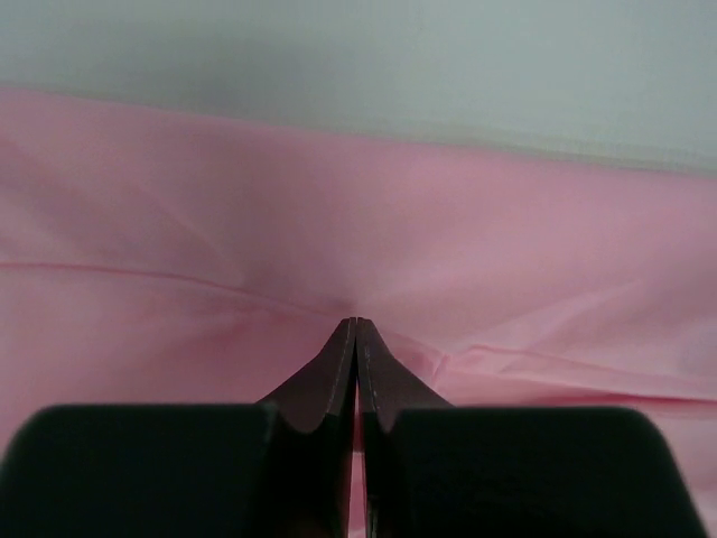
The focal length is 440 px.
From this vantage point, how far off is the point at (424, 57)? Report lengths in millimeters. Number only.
155

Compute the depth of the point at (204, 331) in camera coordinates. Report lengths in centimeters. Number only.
16.4

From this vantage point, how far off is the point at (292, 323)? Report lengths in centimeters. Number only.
16.6

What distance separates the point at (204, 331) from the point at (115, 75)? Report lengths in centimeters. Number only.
9.2

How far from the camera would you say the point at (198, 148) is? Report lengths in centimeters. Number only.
15.0

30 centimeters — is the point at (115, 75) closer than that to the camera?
yes

